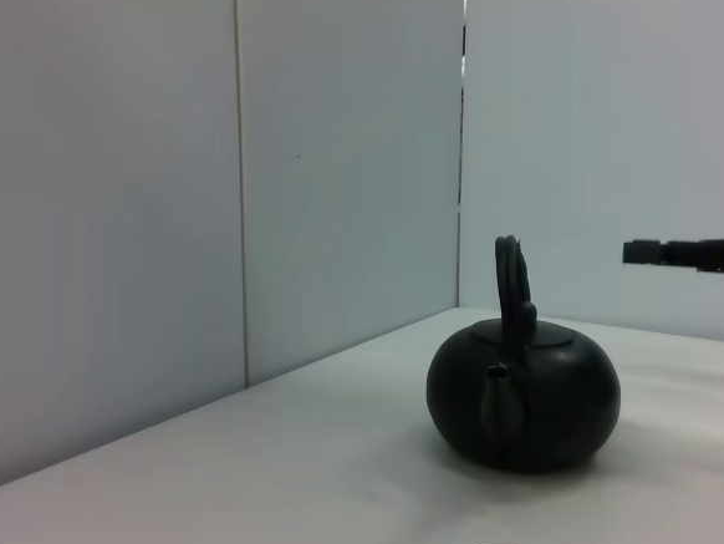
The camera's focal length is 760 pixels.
Query: Where in the image do you see a teapot, and how far from the camera (in millimeters)?
Result: (524, 398), 479 millimetres
Query: What is the distance between the camera and the point at (664, 9)? Reply in plain English.
Result: About 832 millimetres from the camera.
Query: Give the depth of the handle relative to the camera. Reply in plain English.
Result: Maybe 491 millimetres.
Query: Estimate how far the point at (434, 77) lies from the point at (77, 300) in the physical scene. Reply in plain English.
Result: My estimate is 532 millimetres.
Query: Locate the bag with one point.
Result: I don't see the bag anywhere in the frame.
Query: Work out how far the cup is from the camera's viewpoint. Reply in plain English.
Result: I can't tell, because I don't see any cup.
